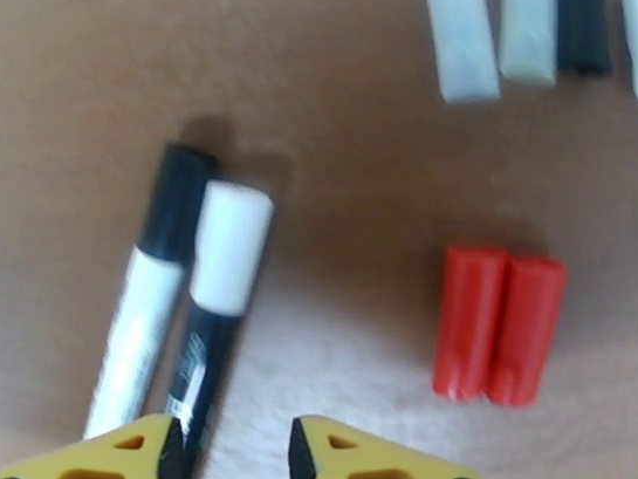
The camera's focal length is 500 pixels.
Operator: Check the length of the fitted white cap at (x=235, y=218). Use centimeters.
Robot: 3.4cm
Operator: How wide must the gripper open to fit around the fitted white cap at (x=235, y=218)? Use centimeters.
Robot: 1.8cm
Operator: How long is the black cap at (x=186, y=169) please? Use centimeters.
Robot: 3.1cm
Operator: Which one's further back, the black cap at (x=186, y=169) or the red cap at (x=475, y=272)?
Robot: The black cap
